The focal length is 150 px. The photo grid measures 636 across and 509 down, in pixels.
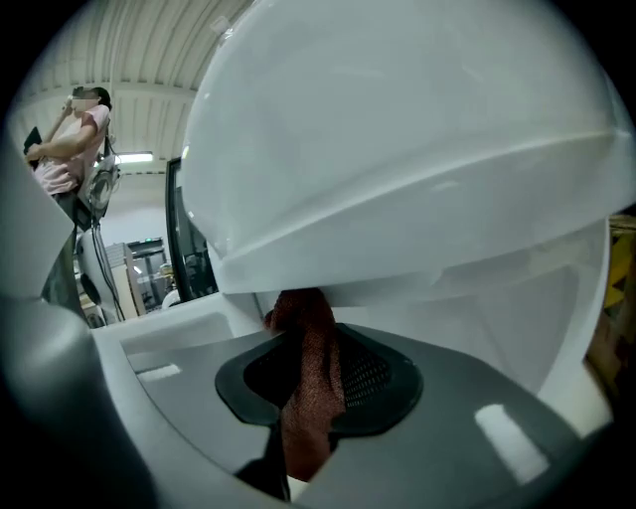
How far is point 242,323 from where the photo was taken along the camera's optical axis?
0.13m

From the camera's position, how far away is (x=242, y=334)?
5.04 inches

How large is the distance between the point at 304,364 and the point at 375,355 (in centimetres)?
5.0

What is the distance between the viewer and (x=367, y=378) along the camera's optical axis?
0.207 ft

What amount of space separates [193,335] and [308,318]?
117 mm

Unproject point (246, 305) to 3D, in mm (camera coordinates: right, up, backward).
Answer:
(-70, -54, -131)

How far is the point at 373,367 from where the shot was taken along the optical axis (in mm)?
61

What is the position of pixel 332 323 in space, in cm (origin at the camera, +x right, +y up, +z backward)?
(0.8, -4.9, -9.4)

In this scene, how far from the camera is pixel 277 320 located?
0.09 metres

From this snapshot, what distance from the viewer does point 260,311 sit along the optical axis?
0.14 metres

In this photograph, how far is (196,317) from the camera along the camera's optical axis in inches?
4.27

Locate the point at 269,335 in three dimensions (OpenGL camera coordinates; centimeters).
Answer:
(-3.0, -5.2, -8.1)

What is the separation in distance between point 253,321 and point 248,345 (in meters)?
0.07

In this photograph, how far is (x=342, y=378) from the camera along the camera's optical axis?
80 millimetres

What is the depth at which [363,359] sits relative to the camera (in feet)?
0.22
